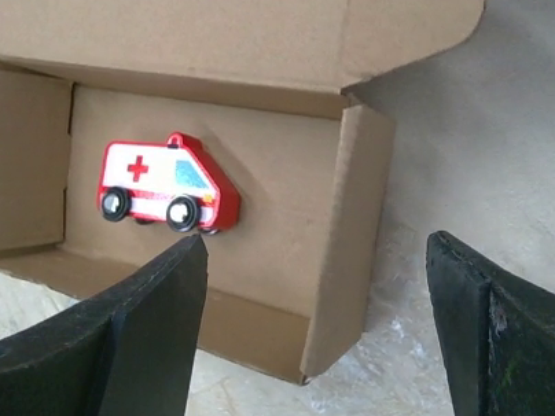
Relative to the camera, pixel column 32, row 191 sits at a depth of 0.286 metres.
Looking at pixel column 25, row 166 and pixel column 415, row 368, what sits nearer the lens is pixel column 415, row 368.
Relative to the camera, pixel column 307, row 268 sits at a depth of 0.236 metres.
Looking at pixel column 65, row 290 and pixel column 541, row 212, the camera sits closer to pixel column 541, row 212.
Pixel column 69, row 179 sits 0.302 metres from the camera.
